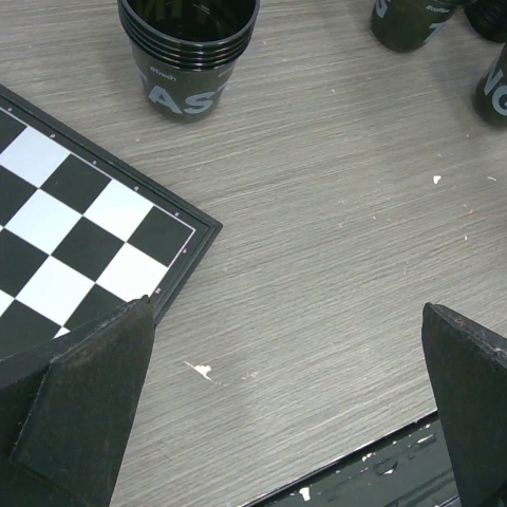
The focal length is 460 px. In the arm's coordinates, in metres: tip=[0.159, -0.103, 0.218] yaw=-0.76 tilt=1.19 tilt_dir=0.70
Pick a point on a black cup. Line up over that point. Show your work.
Black cup: at (408, 21)
Going straight down, the gripper lands at: (215, 360)
Offset right in the image ≈ 0.156 m
Offset up in the image ≈ 0.309 m
Image right, in the arm's axes = (cos(yaw), sin(yaw)) = (cos(-0.76), sin(-0.76)) = (0.725, -0.689)
Image up, in the arm's axes = (-sin(yaw), cos(yaw)) = (0.689, 0.725)
Move = offset right × image right + offset up × image up = 0.156 × (0.725, -0.689) + 0.309 × (0.689, 0.725) = (0.326, 0.117) m
New position = tip + move = (0.159, -0.103) + (0.326, 0.117) = (0.485, 0.014) m
Distance to move = √(0.326² + 0.117²) = 0.346 m
Lined up to begin with (within 0.02 m)? 0.346 ≥ 0.02, so no
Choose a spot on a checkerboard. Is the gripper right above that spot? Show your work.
Checkerboard: at (13, 237)
Going straight down, the gripper lands at: (215, 360)
Offset right in the image ≈ -0.143 m
Offset up in the image ≈ 0.076 m
Image right, in the arm's axes = (cos(yaw), sin(yaw)) = (cos(-0.76), sin(-0.76)) = (0.725, -0.689)
Image up, in the arm's axes = (-sin(yaw), cos(yaw)) = (0.689, 0.725)
Move = offset right × image right + offset up × image up = -0.143 × (0.725, -0.689) + 0.076 × (0.689, 0.725) = (-0.051, 0.154) m
New position = tip + move = (0.159, -0.103) + (-0.051, 0.154) = (0.108, 0.051) m
Distance to move = √((-0.051)² + 0.154²) = 0.162 m
Lined up (within 0.02 m)? 0.162 ≥ 0.02, so no
